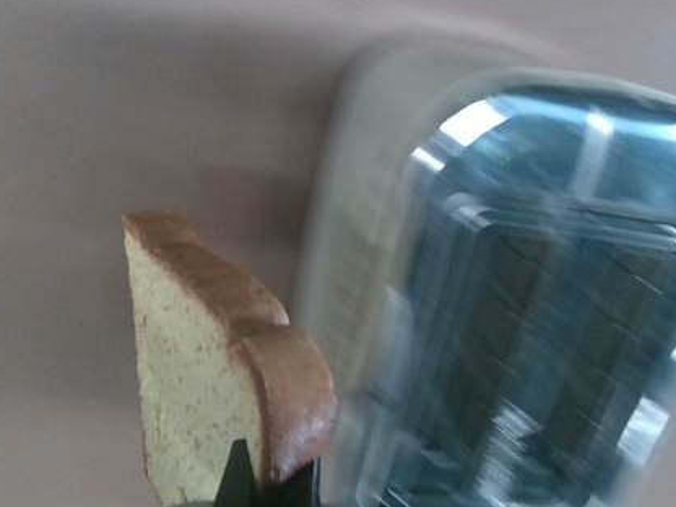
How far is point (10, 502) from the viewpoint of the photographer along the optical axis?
0.48m

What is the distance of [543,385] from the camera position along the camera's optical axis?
0.935 ft

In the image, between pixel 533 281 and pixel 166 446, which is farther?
pixel 533 281

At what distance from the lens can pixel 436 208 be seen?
23.7 cm

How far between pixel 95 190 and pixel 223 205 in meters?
0.08

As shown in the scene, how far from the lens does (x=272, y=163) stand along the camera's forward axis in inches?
15.92

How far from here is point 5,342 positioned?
42.4 cm

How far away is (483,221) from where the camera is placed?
0.790 ft

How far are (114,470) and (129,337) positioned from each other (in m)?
0.12

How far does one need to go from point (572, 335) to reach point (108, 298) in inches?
11.69

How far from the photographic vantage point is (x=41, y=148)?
378mm

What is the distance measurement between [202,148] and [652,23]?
0.30m

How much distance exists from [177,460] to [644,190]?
0.653ft

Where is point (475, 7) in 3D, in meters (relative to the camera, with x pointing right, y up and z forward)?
(0.084, 0.151, 0.386)

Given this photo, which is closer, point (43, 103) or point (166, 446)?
point (166, 446)

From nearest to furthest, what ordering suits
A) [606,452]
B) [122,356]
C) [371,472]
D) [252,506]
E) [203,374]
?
[252,506]
[203,374]
[371,472]
[606,452]
[122,356]

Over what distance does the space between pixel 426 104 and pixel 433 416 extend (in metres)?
0.13

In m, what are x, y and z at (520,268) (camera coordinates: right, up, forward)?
(0.073, -0.006, 0.254)

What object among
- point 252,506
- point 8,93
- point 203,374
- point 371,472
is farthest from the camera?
point 8,93

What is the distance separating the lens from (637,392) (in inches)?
11.67

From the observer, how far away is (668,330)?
280 millimetres

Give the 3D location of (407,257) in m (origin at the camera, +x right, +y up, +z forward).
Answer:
(0.026, -0.001, 0.244)

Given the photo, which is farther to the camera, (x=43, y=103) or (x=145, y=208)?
(x=145, y=208)
